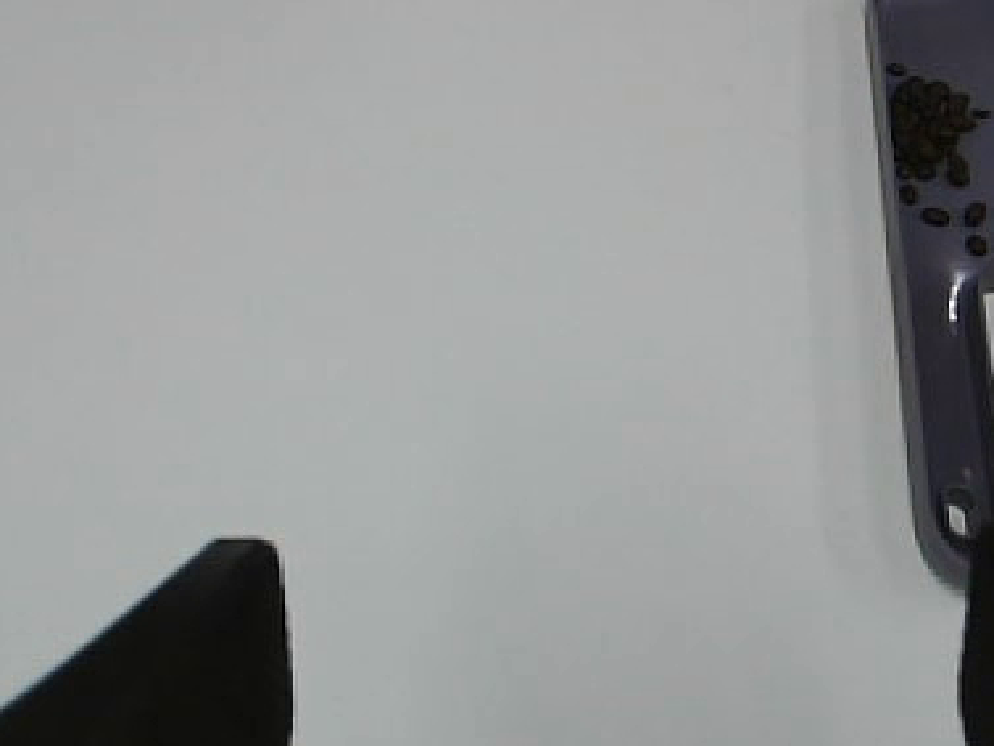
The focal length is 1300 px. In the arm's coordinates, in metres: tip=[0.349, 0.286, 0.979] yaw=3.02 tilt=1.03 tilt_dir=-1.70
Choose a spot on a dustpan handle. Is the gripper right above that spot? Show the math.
Dustpan handle: pixel (961, 459)
Going straight down, the gripper lands: below the image
Error right in the image: about 0.122 m
Error up in the image: about 0.170 m
Image right, in the arm's axes = (cos(yaw), sin(yaw)) = (cos(3.02), sin(3.02)) = (-0.993, 0.121)
Image up, in the arm's axes = (-sin(yaw), cos(yaw)) = (-0.121, -0.993)
Move = error right * image right + error up * image up = 0.122 * (-0.993, 0.121) + 0.170 * (-0.121, -0.993) = (-0.142, -0.154) m
Goal = tip + move = (0.349, 0.286) + (-0.142, -0.154) = (0.207, 0.132) m
Length of the move = sqrt((-0.142)^2 + (-0.154)^2) = 0.209 m
Lined up (within 0.02 m)? 0.209 >= 0.02, so no
